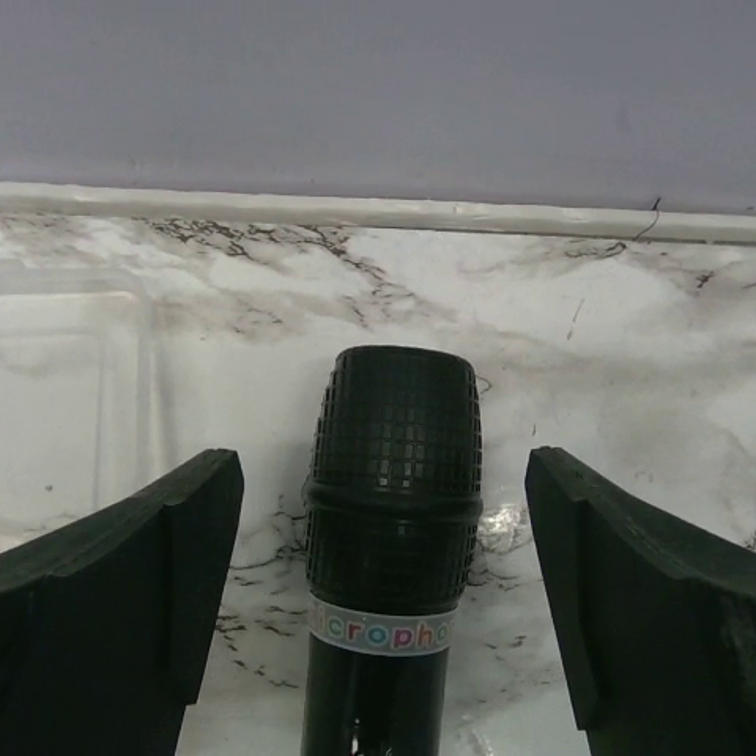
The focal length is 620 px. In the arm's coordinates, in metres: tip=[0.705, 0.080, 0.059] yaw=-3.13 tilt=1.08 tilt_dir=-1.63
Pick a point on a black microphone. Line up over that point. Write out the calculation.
Black microphone: at (392, 492)
Spot straight below the gripper: (383, 463)
Gap right in the image ≈ 0.002 m
Gap up in the image ≈ -0.007 m
Image right, in the arm's axes = (cos(yaw), sin(yaw)) = (cos(-3.13), sin(-3.13)) = (-1.000, -0.012)
Image up, in the arm's axes = (-sin(yaw), cos(yaw)) = (0.012, -1.000)
Move = gap right × image right + gap up × image up = 0.002 × (-1.000, -0.012) + (-0.007) × (0.012, -1.000) = (-0.002, 0.007) m
Goal = tip + move = (0.705, 0.080) + (-0.002, 0.007) = (0.703, 0.087) m
Length of the move = √((-0.002)² + 0.007²) = 0.007 m
Lined up before the move (within 0.02 m)? 0.007 < 0.02, so yes
